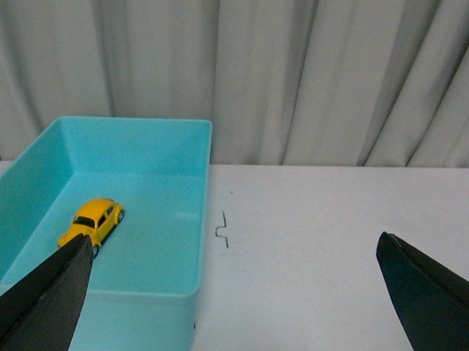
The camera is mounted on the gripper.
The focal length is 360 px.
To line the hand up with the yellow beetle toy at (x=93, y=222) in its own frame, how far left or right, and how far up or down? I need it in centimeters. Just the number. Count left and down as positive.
13.1, 20.0
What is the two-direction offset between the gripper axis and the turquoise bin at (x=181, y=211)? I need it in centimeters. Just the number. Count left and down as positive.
3.1, 24.4
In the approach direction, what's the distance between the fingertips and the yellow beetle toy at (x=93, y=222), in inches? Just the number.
9.8
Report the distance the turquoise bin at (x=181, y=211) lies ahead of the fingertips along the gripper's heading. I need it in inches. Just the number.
12.8
